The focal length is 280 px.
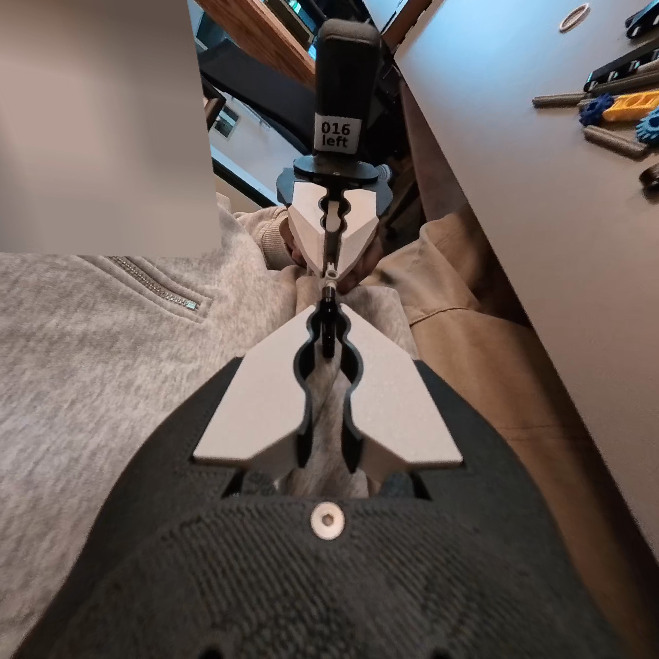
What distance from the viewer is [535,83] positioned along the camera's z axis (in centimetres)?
20.1

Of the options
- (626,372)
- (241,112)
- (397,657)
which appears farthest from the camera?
(241,112)

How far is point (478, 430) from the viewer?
0.07 m

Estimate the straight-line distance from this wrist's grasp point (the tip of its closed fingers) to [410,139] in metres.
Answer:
0.72

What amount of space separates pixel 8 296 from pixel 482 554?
20.0cm

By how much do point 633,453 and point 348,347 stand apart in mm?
99

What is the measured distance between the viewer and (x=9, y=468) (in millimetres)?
108

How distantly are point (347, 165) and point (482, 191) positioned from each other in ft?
0.37

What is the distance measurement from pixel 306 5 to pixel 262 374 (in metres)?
0.90

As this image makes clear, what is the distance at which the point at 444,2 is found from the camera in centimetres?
44.0

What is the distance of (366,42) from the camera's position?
0.18 m

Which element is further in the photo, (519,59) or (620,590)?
(519,59)

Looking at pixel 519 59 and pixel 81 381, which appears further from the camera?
pixel 519 59

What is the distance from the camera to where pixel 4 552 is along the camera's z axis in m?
0.10

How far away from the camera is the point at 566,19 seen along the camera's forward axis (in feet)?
0.67

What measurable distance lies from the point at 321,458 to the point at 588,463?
128mm

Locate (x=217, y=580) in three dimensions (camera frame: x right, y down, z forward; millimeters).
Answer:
(-17, 39, 43)

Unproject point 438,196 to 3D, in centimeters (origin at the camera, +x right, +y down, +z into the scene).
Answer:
(24.1, -29.5, 61.2)

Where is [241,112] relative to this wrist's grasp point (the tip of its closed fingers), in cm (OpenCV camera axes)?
(-130.0, -319.8, 394.5)

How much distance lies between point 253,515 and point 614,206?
18.6 cm

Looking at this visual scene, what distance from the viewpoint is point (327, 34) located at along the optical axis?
0.594ft

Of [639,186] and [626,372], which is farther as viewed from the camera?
[639,186]

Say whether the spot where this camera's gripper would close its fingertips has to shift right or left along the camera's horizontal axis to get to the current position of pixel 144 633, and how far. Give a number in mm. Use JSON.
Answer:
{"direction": "left", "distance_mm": 26}

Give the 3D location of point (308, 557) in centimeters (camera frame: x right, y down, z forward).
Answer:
(-0.3, 3.7, 4.5)

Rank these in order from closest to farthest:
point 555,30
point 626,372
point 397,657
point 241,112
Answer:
point 397,657
point 626,372
point 555,30
point 241,112

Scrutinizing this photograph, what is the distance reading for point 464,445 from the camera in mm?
67

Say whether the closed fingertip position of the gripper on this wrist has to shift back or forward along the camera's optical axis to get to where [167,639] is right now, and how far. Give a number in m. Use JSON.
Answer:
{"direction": "back", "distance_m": 0.115}
